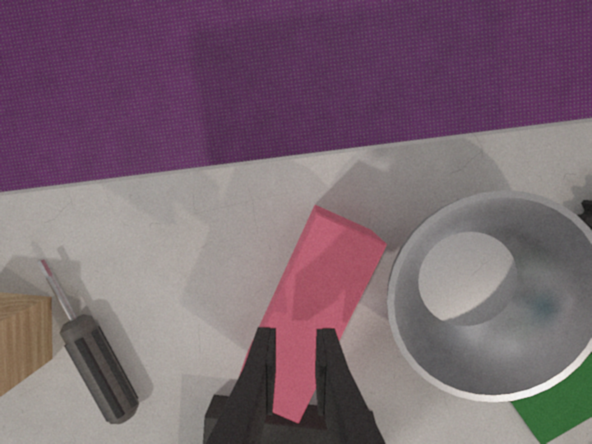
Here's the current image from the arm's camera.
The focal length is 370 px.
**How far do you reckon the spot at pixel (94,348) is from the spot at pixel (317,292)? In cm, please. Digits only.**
12.9

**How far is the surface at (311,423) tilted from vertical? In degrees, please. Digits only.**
2

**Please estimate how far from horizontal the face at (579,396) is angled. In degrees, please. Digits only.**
0

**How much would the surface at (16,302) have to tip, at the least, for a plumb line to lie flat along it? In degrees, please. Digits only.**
0

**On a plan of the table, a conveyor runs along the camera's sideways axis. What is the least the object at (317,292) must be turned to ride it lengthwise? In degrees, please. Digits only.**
66

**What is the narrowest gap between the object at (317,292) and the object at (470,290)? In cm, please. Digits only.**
0.8

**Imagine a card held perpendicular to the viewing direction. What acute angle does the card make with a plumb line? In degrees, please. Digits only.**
82

